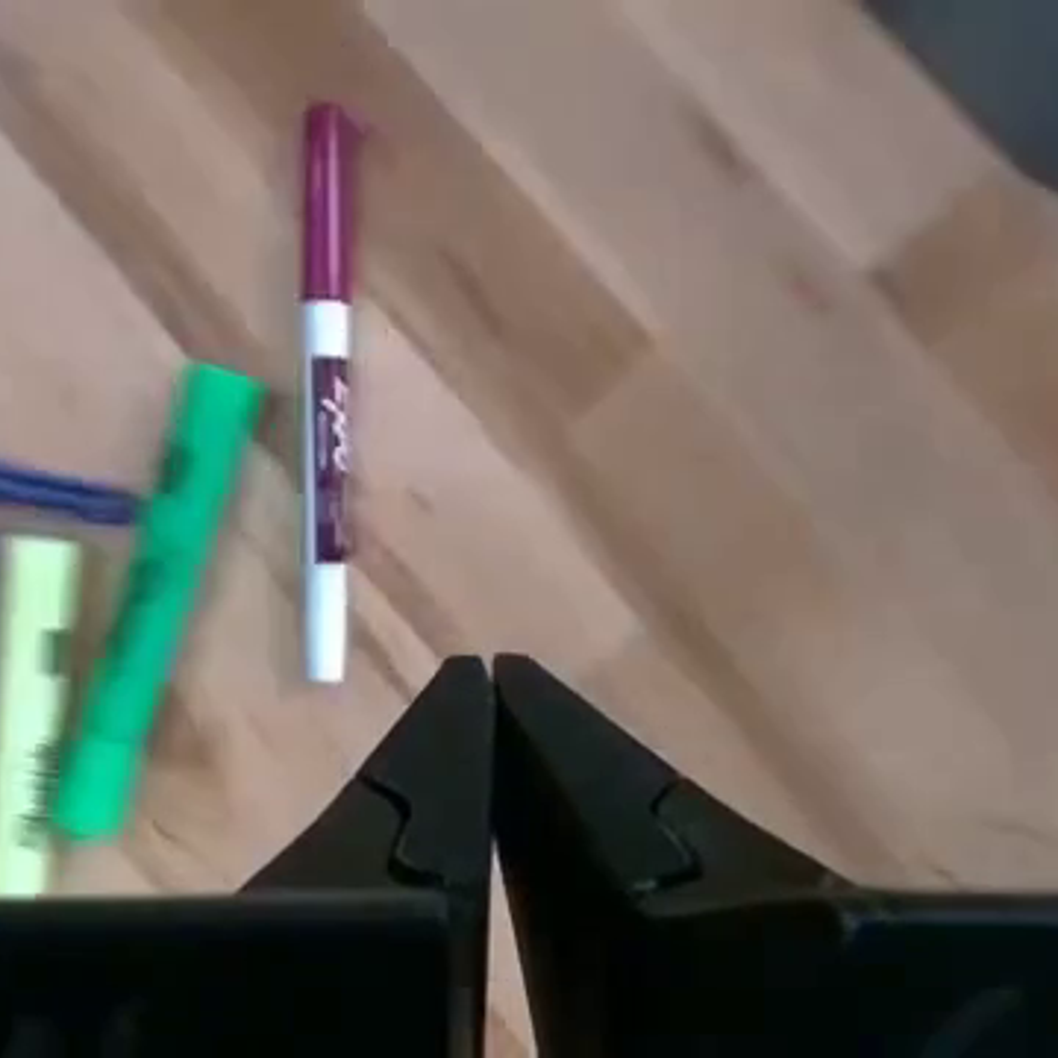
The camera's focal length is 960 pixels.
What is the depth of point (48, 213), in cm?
24.6
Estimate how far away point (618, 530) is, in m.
0.227
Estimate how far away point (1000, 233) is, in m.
0.214
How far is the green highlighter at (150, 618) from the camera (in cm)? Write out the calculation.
Physical size ~ 12.0 cm
Edge pixels: (82, 840), (227, 371)
Apparent size = sqrt((227 - 82)**2 + (840 - 371)**2) = 491 px
Depth = focal length * physical size / apparent size = 960 * 12.0 / 491 = 23.5 cm
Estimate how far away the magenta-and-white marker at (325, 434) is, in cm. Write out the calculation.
Physical size ~ 14.0 cm
Edge pixels: (320, 680), (333, 104)
Apparent size = sqrt((333 - 320)**2 + (680 - 104)**2) = 576 px
Depth = focal length * physical size / apparent size = 960 * 14.0 / 576 = 23.3 cm
